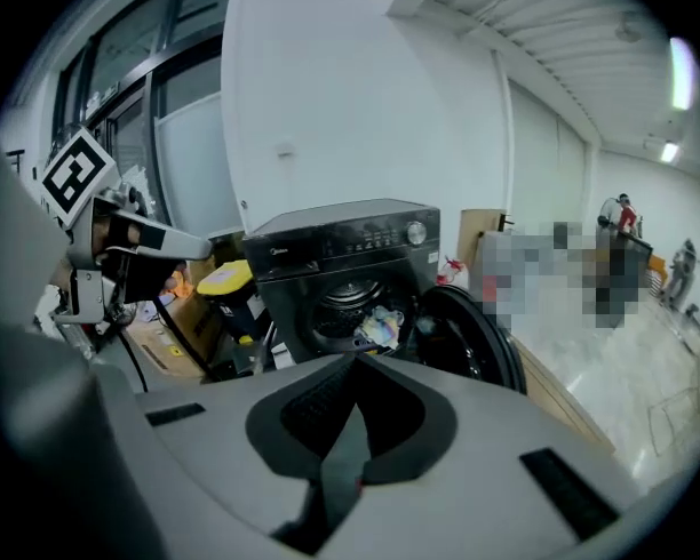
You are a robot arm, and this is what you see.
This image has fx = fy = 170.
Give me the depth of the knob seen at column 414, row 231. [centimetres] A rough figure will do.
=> Its depth is about 46 centimetres.
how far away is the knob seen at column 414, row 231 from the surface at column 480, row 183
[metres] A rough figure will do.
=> Estimated: 1.41 metres.
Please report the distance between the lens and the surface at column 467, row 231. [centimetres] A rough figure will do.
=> Somewhere near 135 centimetres.
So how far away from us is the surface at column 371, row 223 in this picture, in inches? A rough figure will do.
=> Somewhere near 17 inches.
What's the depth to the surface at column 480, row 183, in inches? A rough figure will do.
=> Approximately 46 inches.
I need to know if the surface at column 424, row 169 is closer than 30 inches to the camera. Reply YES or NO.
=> NO
